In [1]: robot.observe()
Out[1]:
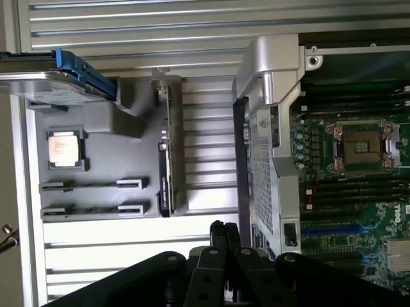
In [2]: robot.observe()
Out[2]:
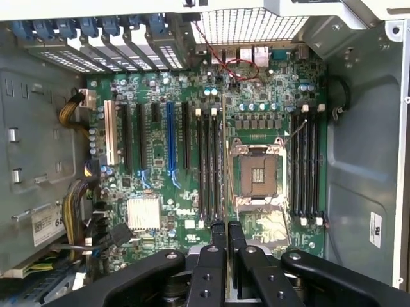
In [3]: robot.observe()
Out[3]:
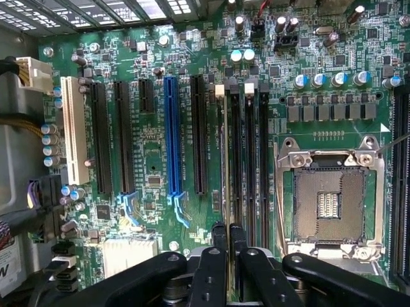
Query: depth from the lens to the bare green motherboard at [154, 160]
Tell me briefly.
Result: Close to 8.1 inches.
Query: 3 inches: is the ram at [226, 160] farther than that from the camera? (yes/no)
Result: yes
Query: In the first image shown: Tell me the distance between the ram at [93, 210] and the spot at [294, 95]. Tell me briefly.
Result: 12.2 inches
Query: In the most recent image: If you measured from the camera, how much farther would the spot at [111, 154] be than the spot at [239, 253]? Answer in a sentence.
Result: That's about 3.9 inches.
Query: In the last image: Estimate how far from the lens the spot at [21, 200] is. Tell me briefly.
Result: Roughly 7.9 inches from the viewpoint.
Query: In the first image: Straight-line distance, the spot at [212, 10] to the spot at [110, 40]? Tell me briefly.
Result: Roughly 6.3 inches in a straight line.
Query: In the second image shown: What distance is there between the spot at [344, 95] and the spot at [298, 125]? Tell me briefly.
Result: Roughly 2.6 inches in a straight line.
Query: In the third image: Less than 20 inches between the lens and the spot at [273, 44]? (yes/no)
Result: yes
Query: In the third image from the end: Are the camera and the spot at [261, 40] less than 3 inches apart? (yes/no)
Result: no
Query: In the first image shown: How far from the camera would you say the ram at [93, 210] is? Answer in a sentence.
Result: It's roughly 14.4 inches from the lens.
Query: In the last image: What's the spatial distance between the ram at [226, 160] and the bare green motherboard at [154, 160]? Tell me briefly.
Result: Best guess: 2.3 inches.
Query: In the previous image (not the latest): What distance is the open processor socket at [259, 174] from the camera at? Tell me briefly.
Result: Roughly 13.4 inches.
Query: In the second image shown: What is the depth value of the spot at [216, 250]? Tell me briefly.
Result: 4.3 inches or so.
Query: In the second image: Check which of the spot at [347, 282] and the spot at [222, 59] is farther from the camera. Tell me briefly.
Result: The spot at [222, 59].
